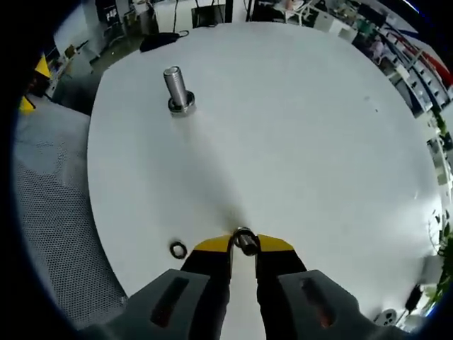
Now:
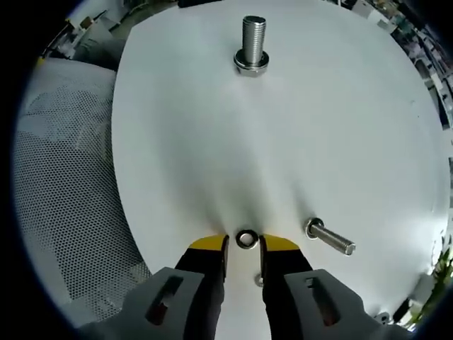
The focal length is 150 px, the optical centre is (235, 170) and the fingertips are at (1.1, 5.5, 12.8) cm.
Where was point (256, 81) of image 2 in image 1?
[188, 120]
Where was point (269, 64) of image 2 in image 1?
[196, 101]
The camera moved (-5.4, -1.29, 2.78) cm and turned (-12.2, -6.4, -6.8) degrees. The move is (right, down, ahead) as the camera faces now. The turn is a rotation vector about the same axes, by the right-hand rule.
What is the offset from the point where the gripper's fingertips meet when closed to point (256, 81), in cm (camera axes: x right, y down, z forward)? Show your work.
Match in image 1: (188, 120)
Lens distortion: too large to triangulate
Depth ≈ 13.6 cm
Right of the camera ≈ 2.1 cm
Down from the camera ≈ -9.3 cm
Offset = (right, down, depth) - fingertips = (2.1, -9.3, 13.6) - (1.1, 5.5, 12.8) = (1.0, -14.8, 0.8) cm
If I closed now, would that point be between the fingertips? no
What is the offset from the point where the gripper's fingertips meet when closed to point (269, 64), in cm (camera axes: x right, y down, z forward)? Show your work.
Match in image 1: (196, 101)
Lens distortion: too large to triangulate
Depth ≈ 13.8 cm
Right of the camera ≈ 3.8 cm
Down from the camera ≈ -12.2 cm
Offset = (right, down, depth) - fingertips = (3.8, -12.2, 13.8) - (1.1, 5.5, 12.8) = (2.7, -17.7, 1.0) cm
If I closed now, would that point be between the fingertips? no
